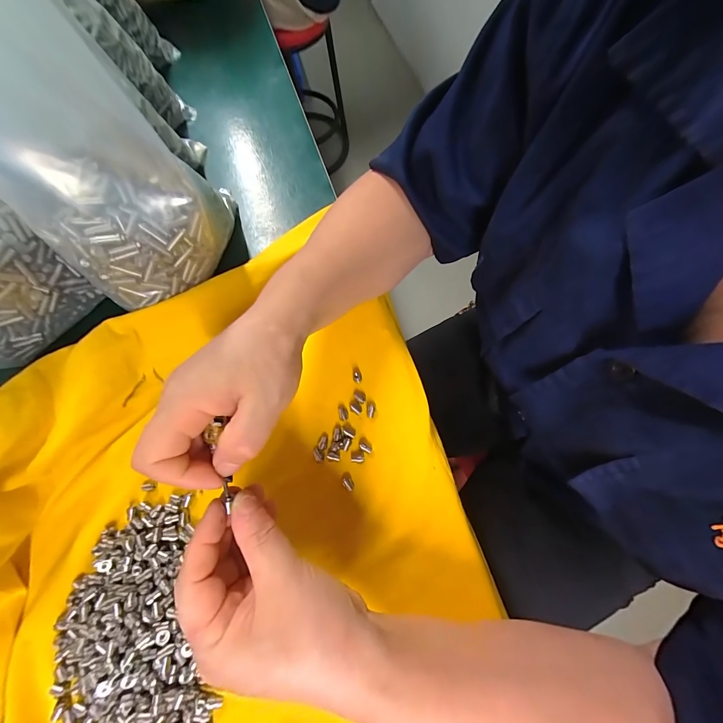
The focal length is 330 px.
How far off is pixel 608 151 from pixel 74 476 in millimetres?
414

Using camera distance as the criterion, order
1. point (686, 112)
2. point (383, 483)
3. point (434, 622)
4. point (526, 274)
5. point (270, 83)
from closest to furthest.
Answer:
point (686, 112) → point (434, 622) → point (526, 274) → point (383, 483) → point (270, 83)

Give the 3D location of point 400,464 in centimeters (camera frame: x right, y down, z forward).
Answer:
(3.1, 8.1, 25.8)

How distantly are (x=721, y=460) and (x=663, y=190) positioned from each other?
0.412 ft

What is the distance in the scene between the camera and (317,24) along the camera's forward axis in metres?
0.902

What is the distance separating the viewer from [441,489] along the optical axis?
0.253 meters

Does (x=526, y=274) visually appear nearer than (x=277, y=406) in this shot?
No

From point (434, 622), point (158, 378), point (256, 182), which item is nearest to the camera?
point (434, 622)

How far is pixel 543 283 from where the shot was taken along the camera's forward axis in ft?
0.702

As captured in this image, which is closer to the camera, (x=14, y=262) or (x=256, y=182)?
(x=14, y=262)

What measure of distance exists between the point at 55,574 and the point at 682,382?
41.3cm

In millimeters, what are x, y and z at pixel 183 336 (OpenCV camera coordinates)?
(-156, -22, 287)

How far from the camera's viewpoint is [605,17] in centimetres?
14.2

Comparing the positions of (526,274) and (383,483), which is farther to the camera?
(383,483)

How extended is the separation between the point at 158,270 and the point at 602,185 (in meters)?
0.298

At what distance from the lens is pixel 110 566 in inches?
9.36

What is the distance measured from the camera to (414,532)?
24.2cm

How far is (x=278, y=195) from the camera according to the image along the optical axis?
14.00 inches

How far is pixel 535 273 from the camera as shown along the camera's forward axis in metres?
0.216

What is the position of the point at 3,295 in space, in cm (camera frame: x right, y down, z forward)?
(-26.1, -4.8, 24.0)

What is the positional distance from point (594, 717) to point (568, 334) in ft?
0.661

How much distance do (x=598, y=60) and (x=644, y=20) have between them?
0.016 m

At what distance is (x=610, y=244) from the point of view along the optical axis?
6.79 inches
